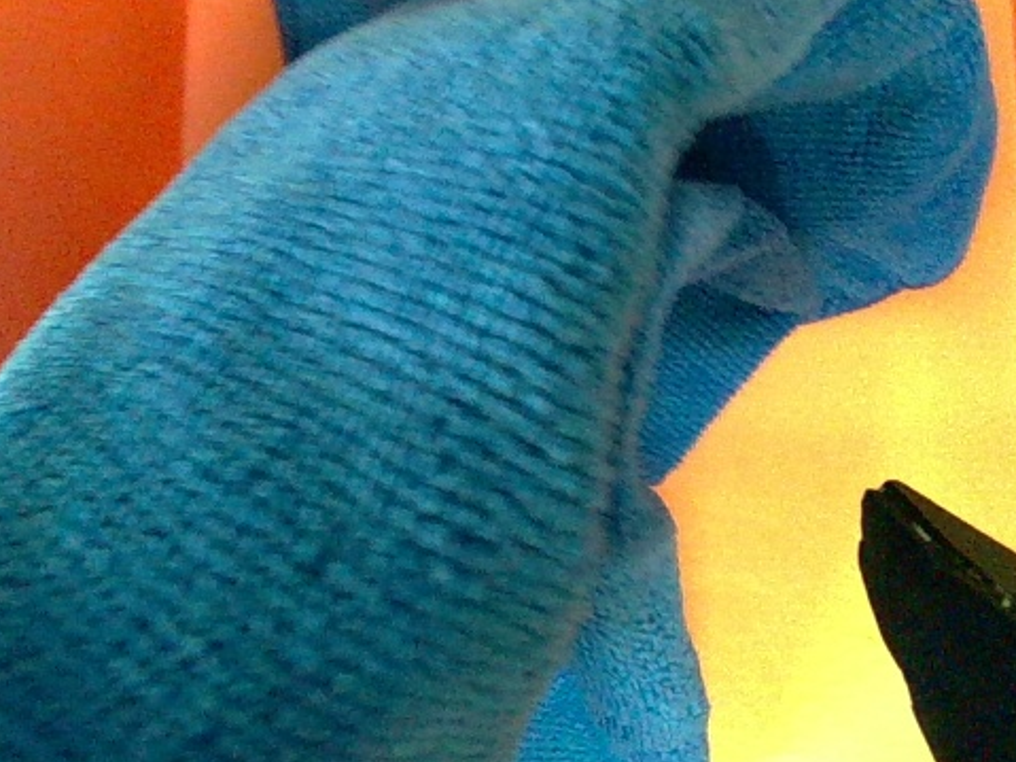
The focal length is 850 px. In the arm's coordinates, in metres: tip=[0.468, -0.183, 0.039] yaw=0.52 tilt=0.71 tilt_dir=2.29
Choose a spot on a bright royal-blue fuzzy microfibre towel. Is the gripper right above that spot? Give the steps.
Bright royal-blue fuzzy microfibre towel: at (387, 434)
Going straight down, the gripper lands at: (532, 481)
Gap right in the image: about -0.005 m
Gap up in the image: about 0.007 m
Image right, in the arm's axes = (cos(yaw), sin(yaw)) = (cos(0.52), sin(0.52)) = (0.868, 0.497)
Image up, in the arm's axes = (-sin(yaw), cos(yaw)) = (-0.497, 0.868)
Move = gap right * image right + gap up * image up = -0.005 * (0.868, 0.497) + 0.007 * (-0.497, 0.868) = (-0.008, 0.004) m
Goal = tip + move = (0.468, -0.183) + (-0.008, 0.004) = (0.460, -0.179) m
Distance to move = sqrt((-0.008)^2 + 0.004^2) = 0.009 m
Lined up (within 0.02 m)? 0.009 < 0.02, so yes
